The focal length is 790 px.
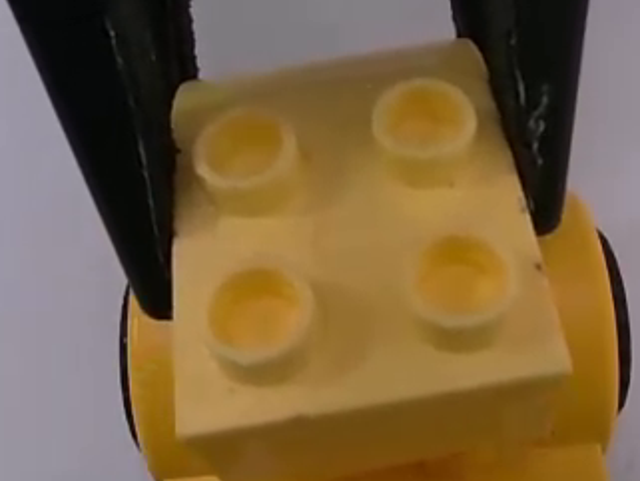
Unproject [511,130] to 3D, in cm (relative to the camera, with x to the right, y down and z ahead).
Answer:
(1.9, -1.1, 7.6)

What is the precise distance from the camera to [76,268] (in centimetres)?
13.3

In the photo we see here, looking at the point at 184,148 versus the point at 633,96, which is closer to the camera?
the point at 184,148

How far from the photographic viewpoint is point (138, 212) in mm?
76

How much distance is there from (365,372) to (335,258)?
11 mm

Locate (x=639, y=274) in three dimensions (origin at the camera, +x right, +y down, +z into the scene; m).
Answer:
(0.051, 0.005, 0.120)

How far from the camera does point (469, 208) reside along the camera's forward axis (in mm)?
74

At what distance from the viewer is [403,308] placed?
71mm

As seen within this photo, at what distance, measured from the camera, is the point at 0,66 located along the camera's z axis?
16.0cm

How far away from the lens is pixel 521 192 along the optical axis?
7.5 cm

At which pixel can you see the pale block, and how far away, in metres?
[363,250], 0.074 metres

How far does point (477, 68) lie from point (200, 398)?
0.044m

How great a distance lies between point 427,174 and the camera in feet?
0.248

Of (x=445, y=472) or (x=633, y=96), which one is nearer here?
(x=445, y=472)

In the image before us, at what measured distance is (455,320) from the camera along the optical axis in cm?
6.8

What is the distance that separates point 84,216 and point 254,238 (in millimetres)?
71
